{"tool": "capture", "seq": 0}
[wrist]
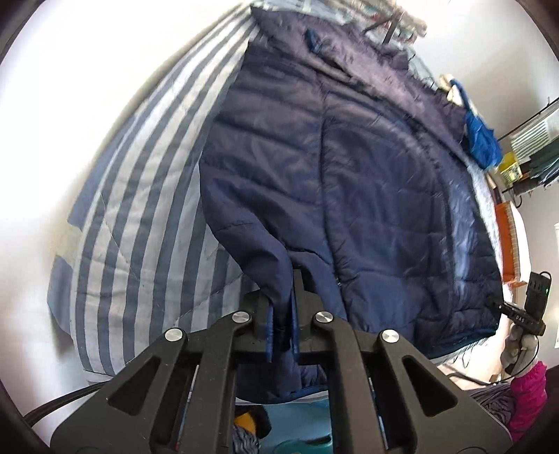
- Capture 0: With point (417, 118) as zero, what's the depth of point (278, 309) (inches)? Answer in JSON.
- {"estimate_in": -8.1}
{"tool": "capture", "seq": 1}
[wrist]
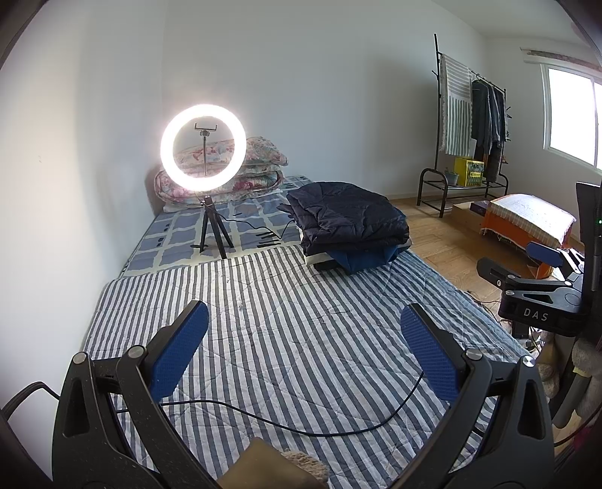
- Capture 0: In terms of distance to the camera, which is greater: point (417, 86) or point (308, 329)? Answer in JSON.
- {"estimate": "point (417, 86)"}
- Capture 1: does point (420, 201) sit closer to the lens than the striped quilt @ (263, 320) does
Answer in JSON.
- {"estimate": false}
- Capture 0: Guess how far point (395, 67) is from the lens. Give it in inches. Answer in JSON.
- {"estimate_in": 15.9}
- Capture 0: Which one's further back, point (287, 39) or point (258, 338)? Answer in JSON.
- {"estimate": "point (287, 39)"}
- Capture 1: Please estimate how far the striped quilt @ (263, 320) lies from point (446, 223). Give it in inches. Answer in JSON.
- {"estimate_in": 67.6}
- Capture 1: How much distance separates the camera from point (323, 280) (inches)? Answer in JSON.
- {"estimate_in": 23.2}
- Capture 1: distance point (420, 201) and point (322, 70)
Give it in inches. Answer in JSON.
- {"estimate_in": 59.2}
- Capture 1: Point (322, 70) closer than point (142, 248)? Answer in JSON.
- {"estimate": false}
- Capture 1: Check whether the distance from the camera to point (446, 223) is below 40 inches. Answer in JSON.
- {"estimate": false}
